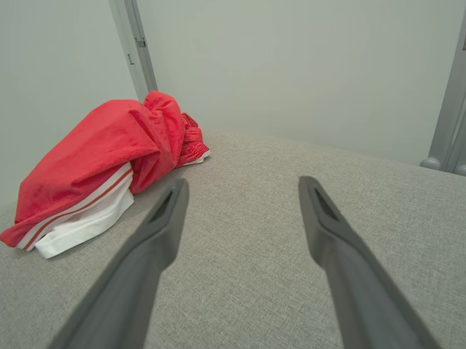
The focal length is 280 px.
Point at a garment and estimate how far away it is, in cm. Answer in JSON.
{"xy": [135, 138], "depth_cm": 31.5}
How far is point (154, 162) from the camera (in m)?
0.329
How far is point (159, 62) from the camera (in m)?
1.034
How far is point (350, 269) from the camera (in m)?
0.070
